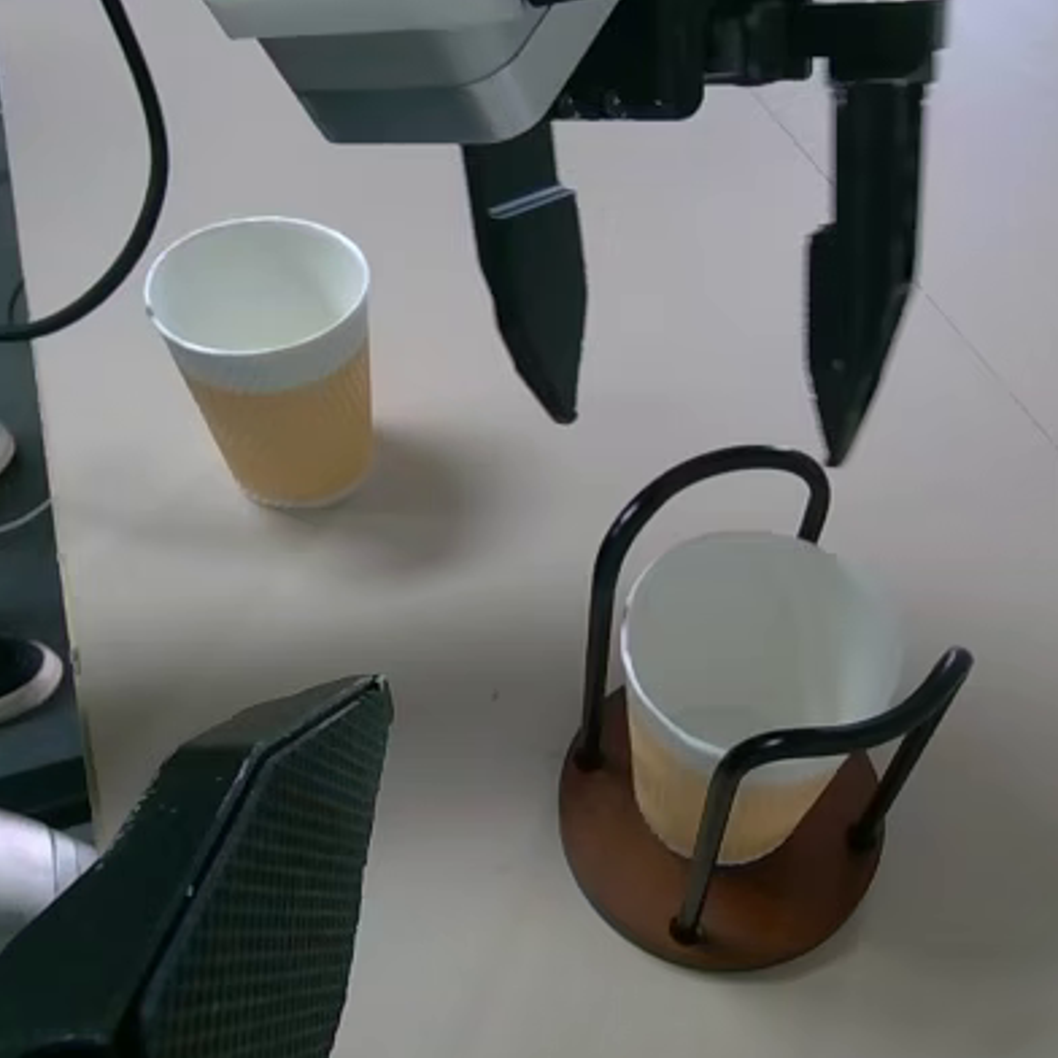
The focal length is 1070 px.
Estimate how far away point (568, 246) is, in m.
0.257
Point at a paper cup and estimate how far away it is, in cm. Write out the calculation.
Location: (260, 300)
Edges: (255, 220), (264, 503)
Span in pixels = √((264 − 255)² + (503 − 220)²) = 283 px
Real span ≈ 10.0 cm
Distance from the camera = focal length × real span ÷ span in pixels = 1070 × 10.0 ÷ 283 = 37.8 cm
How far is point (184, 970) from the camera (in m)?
0.061
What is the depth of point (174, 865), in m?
0.067
